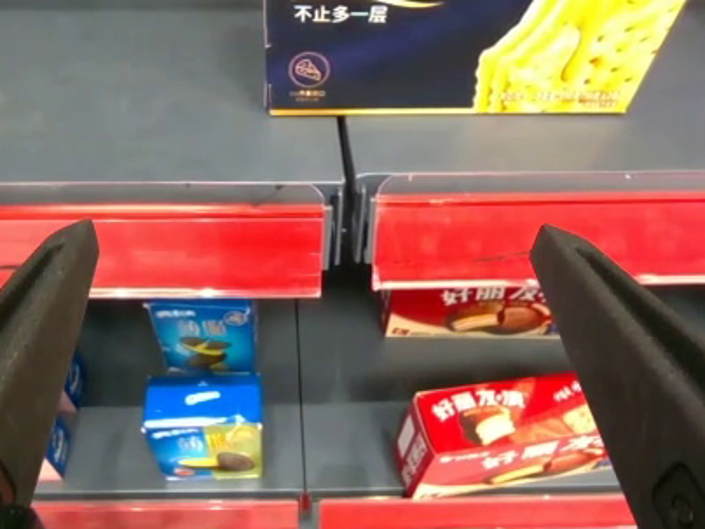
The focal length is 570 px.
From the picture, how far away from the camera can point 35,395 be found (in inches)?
3.41

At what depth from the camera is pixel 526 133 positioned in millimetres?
250

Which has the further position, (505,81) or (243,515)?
(243,515)

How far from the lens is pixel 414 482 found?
0.541m

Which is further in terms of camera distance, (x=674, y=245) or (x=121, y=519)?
(x=121, y=519)

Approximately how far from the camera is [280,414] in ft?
1.985

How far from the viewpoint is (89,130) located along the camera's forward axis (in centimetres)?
23.3

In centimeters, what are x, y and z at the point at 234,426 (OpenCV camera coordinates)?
(-9.8, 13.5, 46.5)

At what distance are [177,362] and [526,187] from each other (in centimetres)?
43.0

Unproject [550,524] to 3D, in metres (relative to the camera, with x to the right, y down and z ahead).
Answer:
(0.196, 0.261, 0.602)

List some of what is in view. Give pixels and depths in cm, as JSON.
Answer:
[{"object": "blue box", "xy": [473, 32], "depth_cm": 22.7}, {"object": "red shelf fronts", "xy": [159, 233], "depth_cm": 21.6}]

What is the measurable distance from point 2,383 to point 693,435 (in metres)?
0.095

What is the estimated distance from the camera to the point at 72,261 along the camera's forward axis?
103mm

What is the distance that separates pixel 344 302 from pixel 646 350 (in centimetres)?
60.1

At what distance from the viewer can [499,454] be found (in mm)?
498

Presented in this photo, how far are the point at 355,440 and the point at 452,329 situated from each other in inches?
6.68

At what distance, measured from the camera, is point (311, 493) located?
563 millimetres

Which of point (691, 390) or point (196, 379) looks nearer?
point (691, 390)
